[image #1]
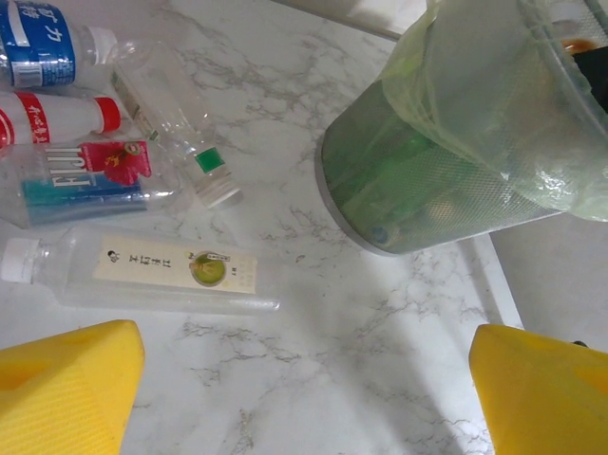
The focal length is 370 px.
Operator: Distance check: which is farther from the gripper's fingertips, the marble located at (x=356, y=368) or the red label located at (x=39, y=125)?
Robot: The marble.
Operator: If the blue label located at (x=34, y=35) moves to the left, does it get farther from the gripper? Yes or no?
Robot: Yes.
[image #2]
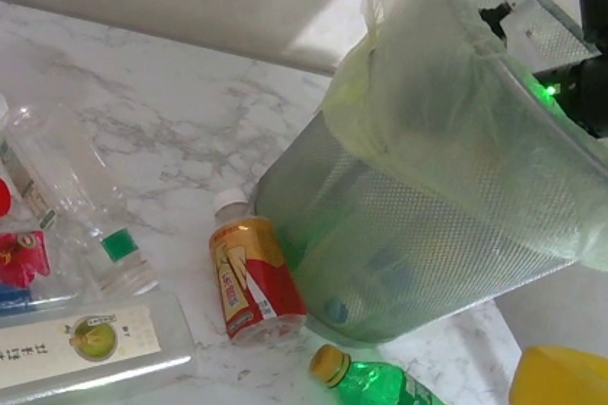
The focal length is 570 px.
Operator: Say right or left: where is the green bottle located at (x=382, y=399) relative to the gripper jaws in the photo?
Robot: Right.
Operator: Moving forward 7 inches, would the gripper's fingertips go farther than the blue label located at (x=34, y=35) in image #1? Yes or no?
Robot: No.
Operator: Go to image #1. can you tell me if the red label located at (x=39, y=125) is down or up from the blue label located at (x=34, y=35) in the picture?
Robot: Down.
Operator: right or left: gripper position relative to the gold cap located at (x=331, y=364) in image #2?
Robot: Left.
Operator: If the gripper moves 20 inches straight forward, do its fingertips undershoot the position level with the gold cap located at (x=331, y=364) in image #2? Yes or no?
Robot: No.
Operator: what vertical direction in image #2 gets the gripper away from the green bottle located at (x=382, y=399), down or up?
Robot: Up.
